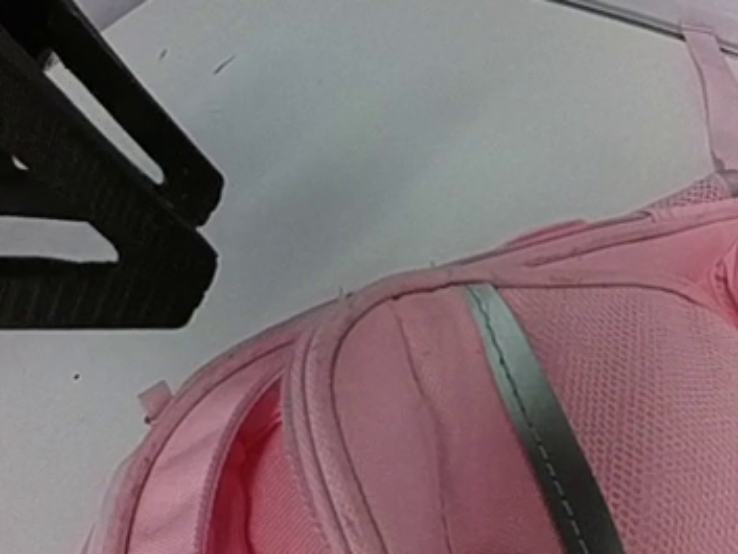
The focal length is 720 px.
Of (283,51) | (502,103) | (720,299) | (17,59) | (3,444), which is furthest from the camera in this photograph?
(283,51)

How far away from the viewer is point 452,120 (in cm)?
44.6

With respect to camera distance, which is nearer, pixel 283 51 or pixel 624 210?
pixel 624 210

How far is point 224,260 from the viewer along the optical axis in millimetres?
391

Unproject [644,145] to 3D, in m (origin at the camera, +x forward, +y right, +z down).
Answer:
(0.415, 0.169, -0.081)

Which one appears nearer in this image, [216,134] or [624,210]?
[624,210]

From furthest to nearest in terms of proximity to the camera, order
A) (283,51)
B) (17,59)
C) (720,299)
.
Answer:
(283,51) → (720,299) → (17,59)

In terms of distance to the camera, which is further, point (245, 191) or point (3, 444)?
point (245, 191)

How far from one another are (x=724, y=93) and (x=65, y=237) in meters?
0.44

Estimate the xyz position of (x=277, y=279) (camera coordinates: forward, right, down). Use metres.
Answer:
(0.378, -0.048, 0.001)

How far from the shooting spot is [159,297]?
118 millimetres

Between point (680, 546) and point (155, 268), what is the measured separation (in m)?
0.12

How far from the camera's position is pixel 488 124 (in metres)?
0.44

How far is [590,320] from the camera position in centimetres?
18.3

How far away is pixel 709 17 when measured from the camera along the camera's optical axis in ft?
1.66

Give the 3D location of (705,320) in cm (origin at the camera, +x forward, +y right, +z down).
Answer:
(18.5, 9.3, 1.3)

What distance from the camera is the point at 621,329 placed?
18.1cm

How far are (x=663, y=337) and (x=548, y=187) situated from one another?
23.2 centimetres

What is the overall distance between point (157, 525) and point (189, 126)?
0.37 meters

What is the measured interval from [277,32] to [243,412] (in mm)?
440

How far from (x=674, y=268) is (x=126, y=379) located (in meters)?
0.26

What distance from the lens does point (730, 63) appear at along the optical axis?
46.3 cm

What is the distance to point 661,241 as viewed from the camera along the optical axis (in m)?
0.22
